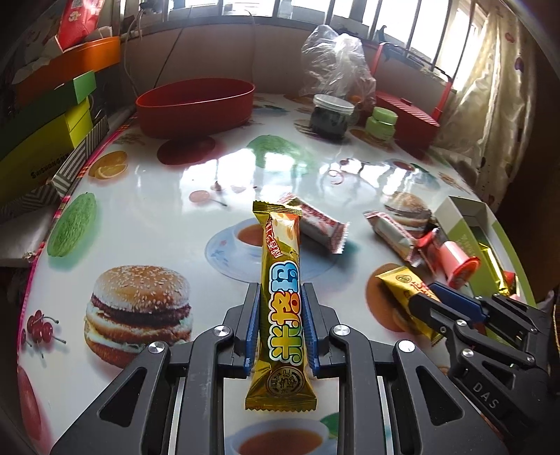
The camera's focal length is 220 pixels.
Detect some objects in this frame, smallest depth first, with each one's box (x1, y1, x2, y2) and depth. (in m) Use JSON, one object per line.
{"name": "red white candy bar", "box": [279, 193, 349, 254], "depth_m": 0.174}
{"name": "red plastic basin", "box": [136, 78, 255, 139], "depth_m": 0.238}
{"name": "dark jar with lid", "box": [310, 94, 354, 141], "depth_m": 0.307}
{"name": "clear plastic bag", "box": [300, 24, 376, 111], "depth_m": 0.315}
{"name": "small green jar", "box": [365, 107, 398, 142], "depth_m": 0.338}
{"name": "red basket", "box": [370, 43, 453, 149], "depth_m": 0.369}

